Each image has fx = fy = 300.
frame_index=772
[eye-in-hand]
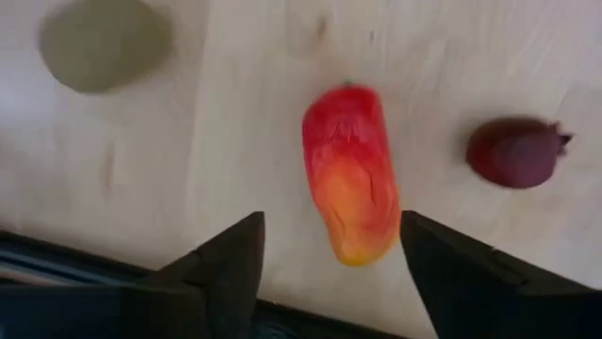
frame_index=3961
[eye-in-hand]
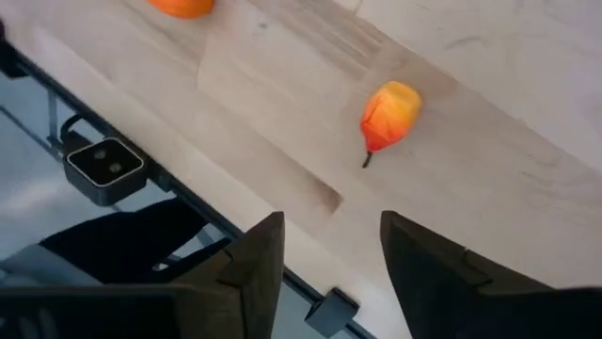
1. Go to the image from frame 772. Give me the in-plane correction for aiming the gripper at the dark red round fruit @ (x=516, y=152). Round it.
right 11 cm / up 1 cm
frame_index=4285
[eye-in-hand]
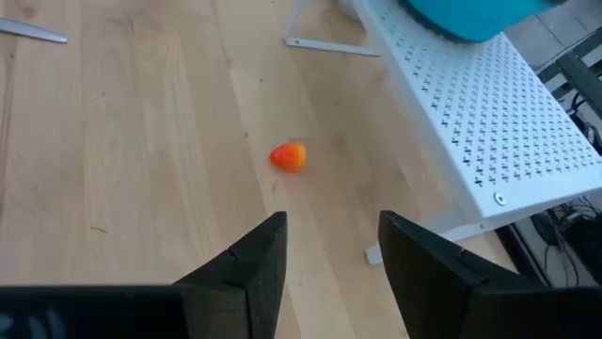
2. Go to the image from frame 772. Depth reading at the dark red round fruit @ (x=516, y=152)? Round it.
17 cm
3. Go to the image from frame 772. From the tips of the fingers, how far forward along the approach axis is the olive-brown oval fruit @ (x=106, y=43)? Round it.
8 cm
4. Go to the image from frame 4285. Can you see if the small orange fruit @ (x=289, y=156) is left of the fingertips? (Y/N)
Y
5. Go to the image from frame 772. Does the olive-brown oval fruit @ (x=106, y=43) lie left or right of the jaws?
left
